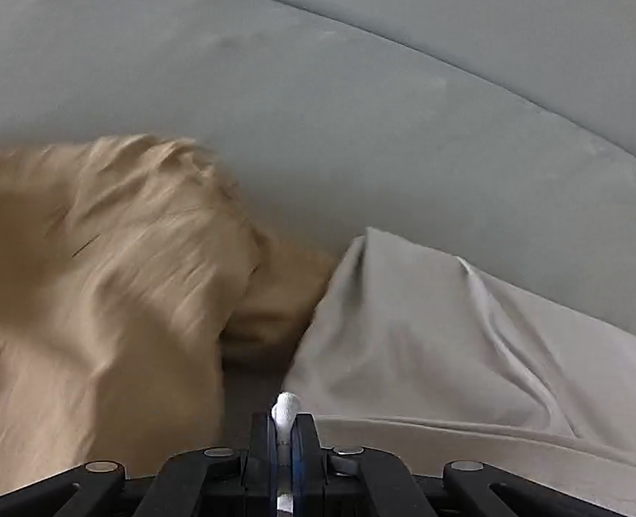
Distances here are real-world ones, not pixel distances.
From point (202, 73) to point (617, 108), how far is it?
46.7cm

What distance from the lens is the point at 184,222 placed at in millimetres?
215

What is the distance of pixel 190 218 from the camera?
220mm

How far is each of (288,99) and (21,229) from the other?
8.92 inches

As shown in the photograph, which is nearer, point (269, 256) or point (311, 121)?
point (269, 256)

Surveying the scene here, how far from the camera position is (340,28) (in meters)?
0.486

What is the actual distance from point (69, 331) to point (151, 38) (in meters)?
0.299

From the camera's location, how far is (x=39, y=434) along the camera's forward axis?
0.139 meters

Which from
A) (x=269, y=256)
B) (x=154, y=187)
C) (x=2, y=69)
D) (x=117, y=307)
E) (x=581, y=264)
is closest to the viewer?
(x=117, y=307)

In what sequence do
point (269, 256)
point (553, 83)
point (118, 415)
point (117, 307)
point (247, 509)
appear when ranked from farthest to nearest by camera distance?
1. point (553, 83)
2. point (269, 256)
3. point (117, 307)
4. point (118, 415)
5. point (247, 509)

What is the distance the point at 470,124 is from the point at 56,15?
360 mm

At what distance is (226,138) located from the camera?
0.346m

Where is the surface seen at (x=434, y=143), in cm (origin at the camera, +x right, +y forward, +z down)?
(9.2, 41.8, -9.1)

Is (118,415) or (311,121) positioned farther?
(311,121)

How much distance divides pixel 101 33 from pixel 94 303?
11.46 inches

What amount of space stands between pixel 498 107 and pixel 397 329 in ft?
1.025

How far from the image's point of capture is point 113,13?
0.395 metres

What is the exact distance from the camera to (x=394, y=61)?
47.4 cm

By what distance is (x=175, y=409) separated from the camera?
16.3cm

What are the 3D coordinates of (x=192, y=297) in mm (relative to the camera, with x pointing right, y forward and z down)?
(-44, 187, 13)

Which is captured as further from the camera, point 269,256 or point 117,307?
point 269,256

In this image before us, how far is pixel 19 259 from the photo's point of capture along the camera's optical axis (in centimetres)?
21.3

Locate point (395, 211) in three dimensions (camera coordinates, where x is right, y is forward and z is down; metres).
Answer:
(0.051, 0.357, -0.031)
